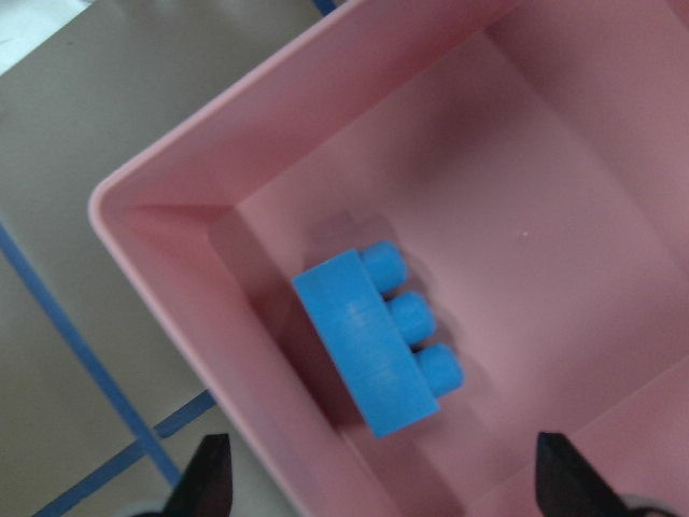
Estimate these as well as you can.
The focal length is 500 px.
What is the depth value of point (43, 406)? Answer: Somewhere near 30.2 cm.
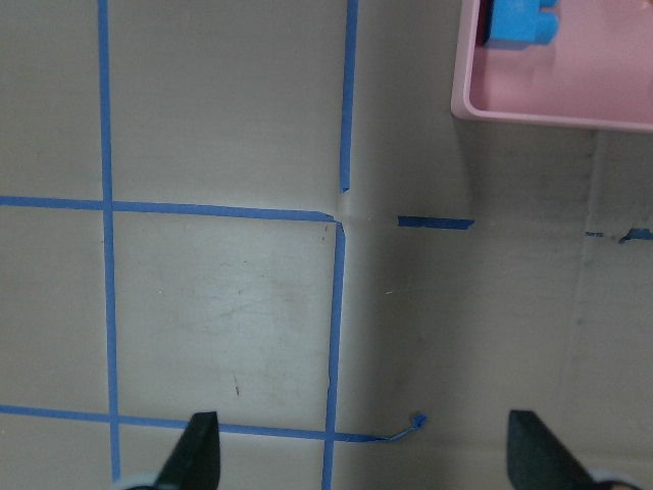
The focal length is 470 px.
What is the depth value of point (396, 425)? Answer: Somewhere near 50.3 cm.
